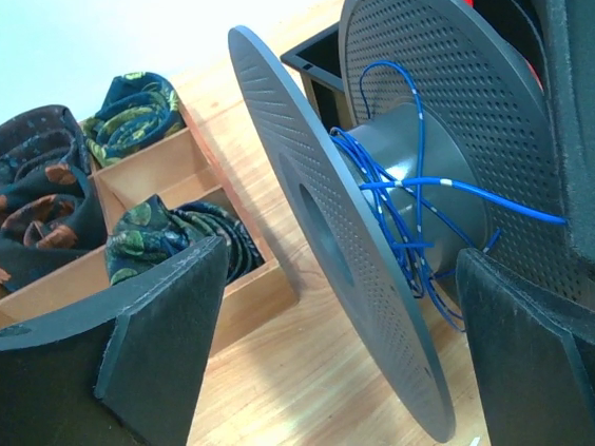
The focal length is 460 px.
Question: Nudging the patterned cloth seen at (139, 118) so it sits further from the image's vertical centre line means moving it which way, left or right?
Answer: left

Question: If the camera were rotated 180 degrees about its viewing axis, would the spool seen at (490, 109) appear to the right of the gripper?
Answer: no

